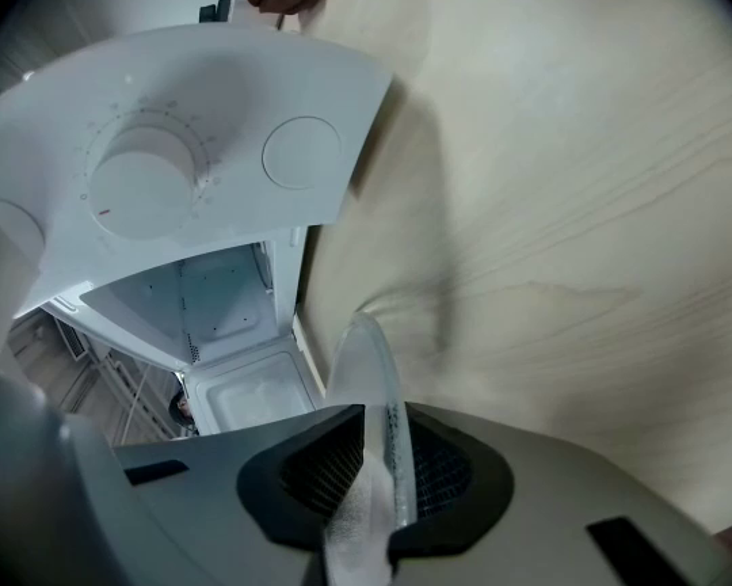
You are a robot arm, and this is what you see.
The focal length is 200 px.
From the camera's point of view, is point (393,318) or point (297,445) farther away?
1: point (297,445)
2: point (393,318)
2
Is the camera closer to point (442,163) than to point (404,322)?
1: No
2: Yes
2
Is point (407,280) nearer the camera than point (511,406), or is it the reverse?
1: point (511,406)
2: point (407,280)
1
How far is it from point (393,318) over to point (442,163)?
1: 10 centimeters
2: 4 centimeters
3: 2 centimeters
1
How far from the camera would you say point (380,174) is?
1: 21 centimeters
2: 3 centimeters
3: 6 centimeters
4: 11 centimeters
4
